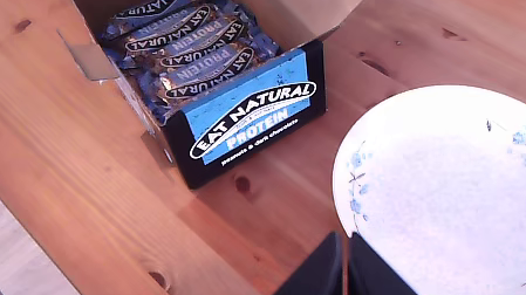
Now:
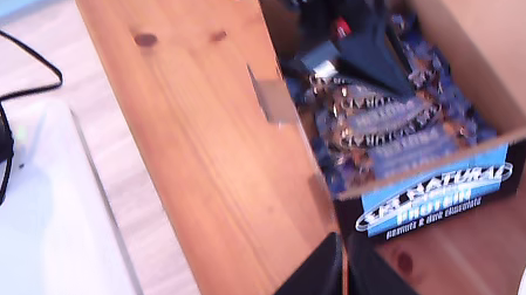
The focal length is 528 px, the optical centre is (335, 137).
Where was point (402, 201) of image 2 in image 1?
[228, 126]
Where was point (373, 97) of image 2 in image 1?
[190, 53]
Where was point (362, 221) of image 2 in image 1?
[195, 149]
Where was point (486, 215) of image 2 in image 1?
[306, 134]
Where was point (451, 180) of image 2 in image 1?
[266, 99]
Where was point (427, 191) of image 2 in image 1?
[247, 112]
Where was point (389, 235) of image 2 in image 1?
[224, 162]
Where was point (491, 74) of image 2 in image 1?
[285, 10]
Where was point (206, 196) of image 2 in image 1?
[38, 171]
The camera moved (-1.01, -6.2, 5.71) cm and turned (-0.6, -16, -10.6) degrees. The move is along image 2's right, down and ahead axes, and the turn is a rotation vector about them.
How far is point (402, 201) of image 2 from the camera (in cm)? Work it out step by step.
In image 1: (228, 126)
Lens distortion: small
With the camera's turn undone = (228, 126) rotated by (0.6, 16, 10.6) degrees = (380, 115)
Shift in y = 115 - 201 = -86 px
Pixels from centre = 115 - 137 = -22 px
Depth = (focal length · move down - pixels from centre · move ahead) / shift = (528 · (-6.2) - (-22) · 5.71) / (-86) = (-3273.6 - (-125.62)) / (-86) = -3147.98 / (-86) = 36.6 cm
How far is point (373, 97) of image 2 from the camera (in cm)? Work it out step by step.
In image 1: (190, 53)
Lens distortion: small
With the camera's turn undone = (190, 53) rotated by (0.6, 16, 10.6) degrees = (358, 39)
Shift in y = 39 - 97 = -58 px
Pixels from centre = 39 - 137 = -98 px
Depth = (focal length · move down - pixels from centre · move ahead) / shift = (528 · (-6.2) - (-98) · 5.71) / (-58) = (-3273.6 - (-559.58)) / (-58) = -2714.02 / (-58) = 46.8 cm
